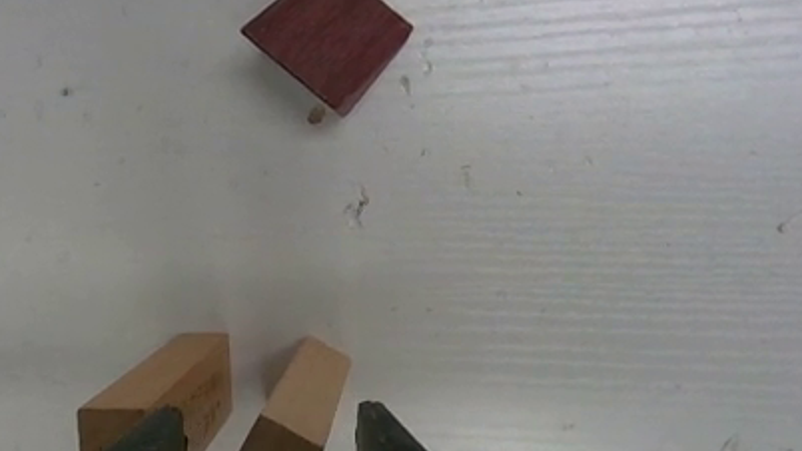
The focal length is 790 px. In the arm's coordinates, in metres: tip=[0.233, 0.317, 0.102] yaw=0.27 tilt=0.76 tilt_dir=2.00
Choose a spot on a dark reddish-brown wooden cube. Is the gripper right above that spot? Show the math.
Dark reddish-brown wooden cube: pixel (326, 30)
Where the gripper would land: (274, 416)
Offset right in the picture ≈ 0.005 m
Offset up in the picture ≈ 0.084 m
Picture right, in the arm's axes = (cos(yaw), sin(yaw)) = (cos(0.27), sin(0.27)) = (0.964, 0.267)
Picture up, in the arm's axes = (-sin(yaw), cos(yaw)) = (-0.267, 0.964)
Move = offset right × picture right + offset up × picture up = 0.005 × (0.964, 0.267) + 0.084 × (-0.267, 0.964) = (-0.018, 0.082) m
Goal = tip + move = (0.233, 0.317) + (-0.018, 0.082) = (0.215, 0.399) m
Length of the move = √((-0.018)² + 0.082²) = 0.084 m
Lined up (within 0.02 m)? 0.084 ≥ 0.02, so no
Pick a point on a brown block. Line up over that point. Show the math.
Brown block: pixel (282, 450)
Where the gripper would land: (274, 416)
Offset right in the picture ≈ 0.002 m
Offset up in the picture ≈ -0.006 m
Picture right, in the arm's axes = (cos(yaw), sin(yaw)) = (cos(0.27), sin(0.27)) = (0.964, 0.267)
Picture up, in the arm's axes = (-sin(yaw), cos(yaw)) = (-0.267, 0.964)
Move = offset right × picture right + offset up × picture up = 0.002 × (0.964, 0.267) + (-0.006) × (-0.267, 0.964) = (0.004, -0.005) m
Goal = tip + move = (0.233, 0.317) + (0.004, -0.005) = (0.237, 0.312) m
Length of the move = √(0.004² + (-0.005)²) = 0.006 m
Lined up to begin with (within 0.02 m)? 0.006 < 0.02, so yes
